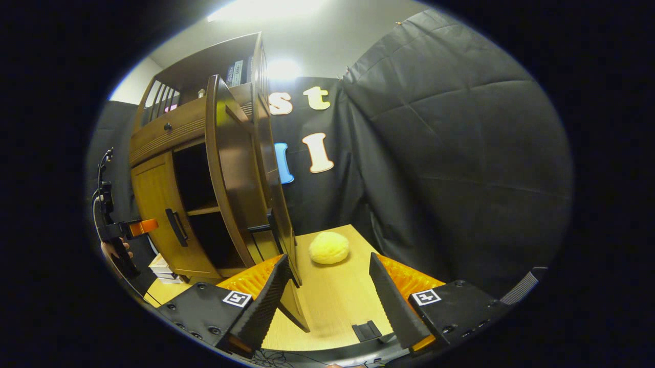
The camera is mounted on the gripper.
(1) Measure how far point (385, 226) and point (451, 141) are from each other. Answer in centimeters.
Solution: ~76.5 centimeters
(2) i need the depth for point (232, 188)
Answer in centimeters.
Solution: ~15.1 centimeters
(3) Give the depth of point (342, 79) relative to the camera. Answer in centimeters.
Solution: ~122.4 centimeters
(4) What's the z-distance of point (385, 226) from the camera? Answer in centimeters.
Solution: ~103.8 centimeters
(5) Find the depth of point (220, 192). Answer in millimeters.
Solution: ~126 millimeters
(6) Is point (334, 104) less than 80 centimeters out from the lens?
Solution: No
